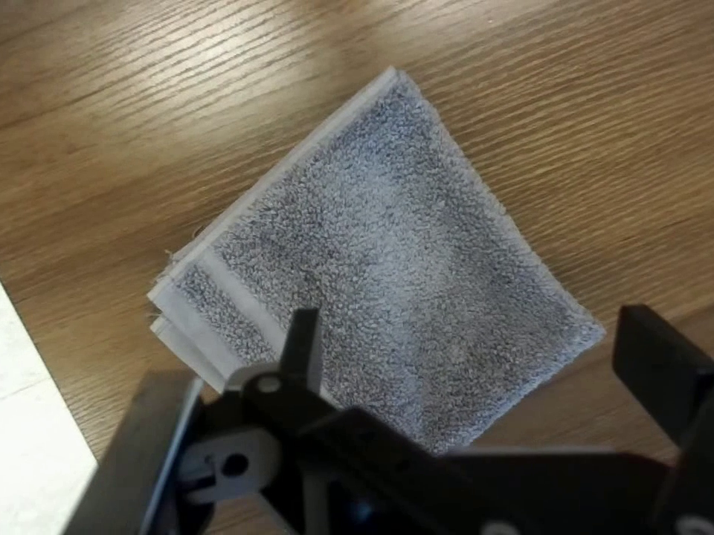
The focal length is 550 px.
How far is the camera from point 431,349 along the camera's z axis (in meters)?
0.27

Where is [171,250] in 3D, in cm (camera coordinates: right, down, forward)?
(-9.7, -0.9, 29.1)

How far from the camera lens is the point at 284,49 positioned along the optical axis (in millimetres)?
271

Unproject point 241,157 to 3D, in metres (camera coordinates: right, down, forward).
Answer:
(-0.058, -0.056, 0.280)

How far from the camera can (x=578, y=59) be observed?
0.26m

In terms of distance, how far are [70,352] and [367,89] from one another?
212 mm

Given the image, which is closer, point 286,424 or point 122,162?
point 286,424

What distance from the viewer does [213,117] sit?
10.93 inches

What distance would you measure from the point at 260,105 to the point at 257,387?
0.20 metres

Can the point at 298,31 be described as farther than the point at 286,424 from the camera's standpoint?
Yes

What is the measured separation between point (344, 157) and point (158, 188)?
0.10 meters

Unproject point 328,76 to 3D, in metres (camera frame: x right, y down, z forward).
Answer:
(-0.014, -0.095, 0.272)

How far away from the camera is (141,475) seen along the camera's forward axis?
8.9 cm

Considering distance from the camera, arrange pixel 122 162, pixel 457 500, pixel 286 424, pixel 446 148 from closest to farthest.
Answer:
pixel 457 500, pixel 286 424, pixel 446 148, pixel 122 162

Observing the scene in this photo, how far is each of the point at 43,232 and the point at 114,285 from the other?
0.145 feet

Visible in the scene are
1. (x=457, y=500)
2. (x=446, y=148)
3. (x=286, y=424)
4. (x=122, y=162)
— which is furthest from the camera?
(x=122, y=162)

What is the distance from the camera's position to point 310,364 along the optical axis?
5.04 inches

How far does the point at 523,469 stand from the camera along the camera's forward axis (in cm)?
9.0

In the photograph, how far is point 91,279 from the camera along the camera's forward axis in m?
0.29

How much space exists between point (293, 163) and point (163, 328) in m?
0.11

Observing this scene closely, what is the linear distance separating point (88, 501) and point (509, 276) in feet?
0.67

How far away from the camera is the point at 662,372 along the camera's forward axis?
0.438 ft

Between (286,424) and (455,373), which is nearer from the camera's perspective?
(286,424)
